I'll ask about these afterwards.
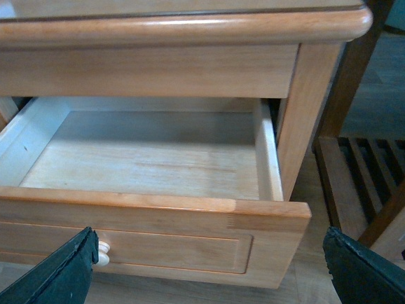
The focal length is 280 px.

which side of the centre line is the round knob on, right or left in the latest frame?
Left.
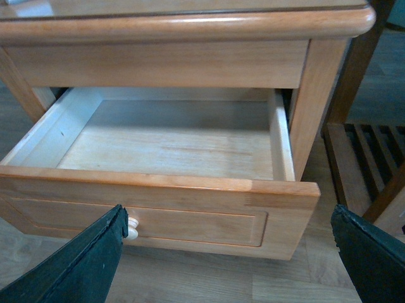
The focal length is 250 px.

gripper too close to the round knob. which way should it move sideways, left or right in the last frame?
Right.
